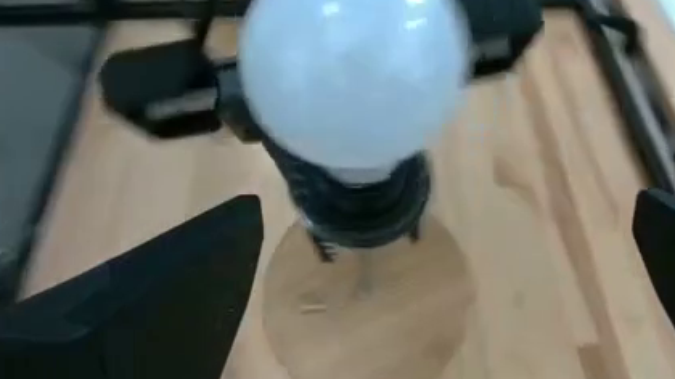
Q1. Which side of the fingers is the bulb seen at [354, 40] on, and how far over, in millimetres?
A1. 24 mm left.

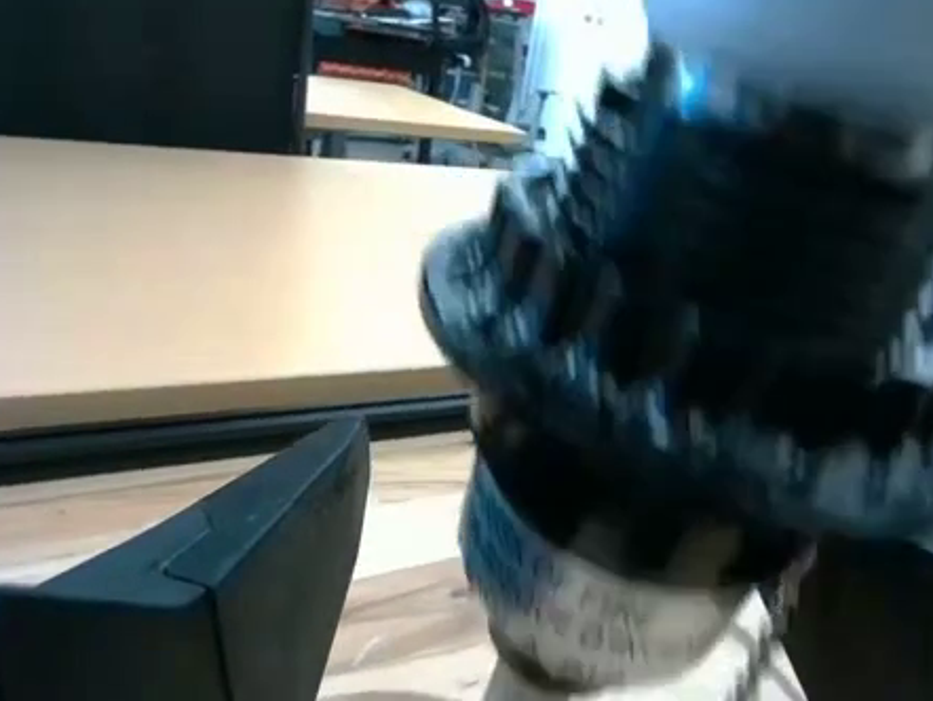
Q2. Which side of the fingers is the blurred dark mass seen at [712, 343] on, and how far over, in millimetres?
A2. 11 mm right.

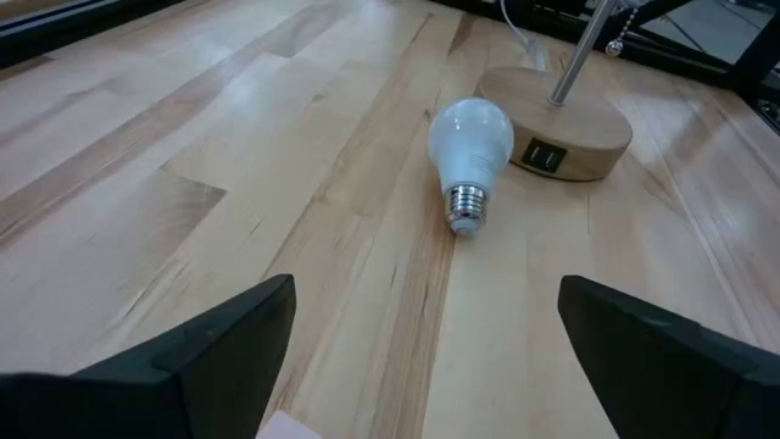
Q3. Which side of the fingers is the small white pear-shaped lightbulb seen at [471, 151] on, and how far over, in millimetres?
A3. 38 mm right.

